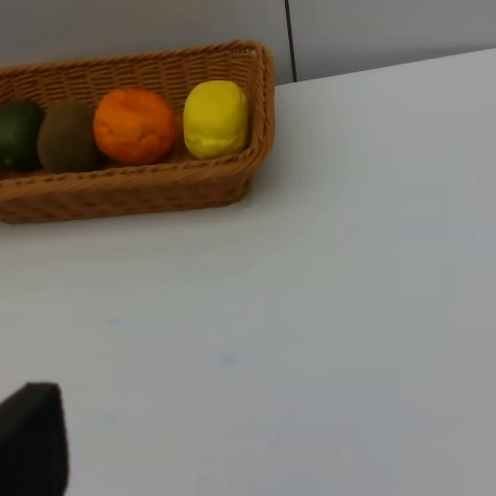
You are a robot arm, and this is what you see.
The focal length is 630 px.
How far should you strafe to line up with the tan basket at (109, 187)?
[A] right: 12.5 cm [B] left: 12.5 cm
B
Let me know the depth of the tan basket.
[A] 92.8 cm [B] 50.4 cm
B
